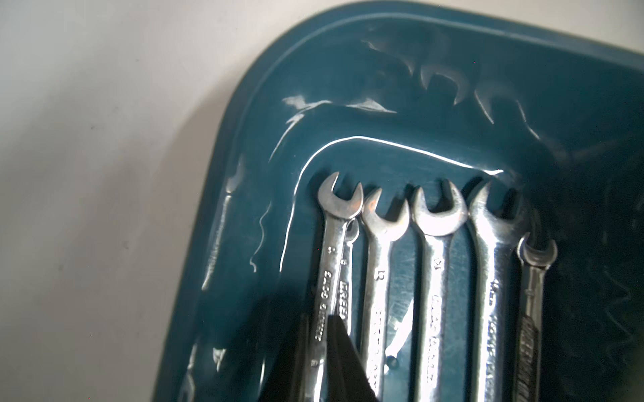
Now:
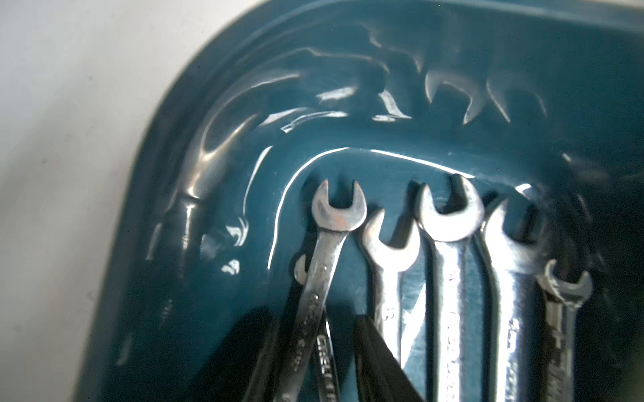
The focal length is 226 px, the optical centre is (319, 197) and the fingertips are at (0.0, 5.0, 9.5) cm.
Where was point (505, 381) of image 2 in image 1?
[487, 332]
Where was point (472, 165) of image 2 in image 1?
[458, 154]
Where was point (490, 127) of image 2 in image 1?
[476, 126]
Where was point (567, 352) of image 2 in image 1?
[537, 306]
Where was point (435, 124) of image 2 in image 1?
[428, 119]
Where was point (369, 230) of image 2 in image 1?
[368, 205]
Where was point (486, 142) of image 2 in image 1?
[471, 137]
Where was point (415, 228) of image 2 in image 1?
[407, 210]
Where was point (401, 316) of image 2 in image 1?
[390, 278]
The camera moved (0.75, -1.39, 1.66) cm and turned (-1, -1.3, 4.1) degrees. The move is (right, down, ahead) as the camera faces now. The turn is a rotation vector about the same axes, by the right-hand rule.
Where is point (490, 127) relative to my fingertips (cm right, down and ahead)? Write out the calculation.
Match in image 1: (476, 126)
Lens distortion: small
Without the rotation = (476, 126) rotated by (1, 1.3, -4.1) degrees = (479, 109)
Shift in y = 109 - 127 = -18 px
Pixels from centre = 109 - 197 = -88 px
Depth = (focal length * move down - pixels from centre * move ahead) / shift = (226 * (-1.39) - (-88) * 1.66) / (-18) = (-314.14 - (-146.08)) / (-18) = -168.06 / (-18) = 9.3 cm
Right of the camera ~ 7.1 cm
Down from the camera ~ -2.7 cm
Offset = (right, down, depth) - fingertips = (7.1, -2.7, 9.3) - (0.0, 5.0, 9.5) = (7.1, -7.7, -0.2) cm
Would closing now pinch that exact spot? no
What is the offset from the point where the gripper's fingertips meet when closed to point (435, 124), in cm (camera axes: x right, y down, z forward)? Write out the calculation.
Match in image 1: (428, 119)
Lens distortion: small
Without the rotation = (428, 119) rotated by (1, 1.3, -4.1) degrees = (429, 106)
Shift in y = 106 - 124 = -18 px
Pixels from centre = 106 - 197 = -91 px
Depth = (focal length * move down - pixels from centre * move ahead) / shift = (226 * (-1.39) - (-91) * 1.66) / (-18) = (-314.14 - (-151.06)) / (-18) = -163.08 / (-18) = 9.1 cm
Right of the camera ~ 4.7 cm
Down from the camera ~ -2.7 cm
Offset = (right, down, depth) - fingertips = (4.7, -2.7, 9.1) - (0.0, 5.0, 9.5) = (4.7, -7.7, -0.4) cm
Would closing now pinch that exact spot? no
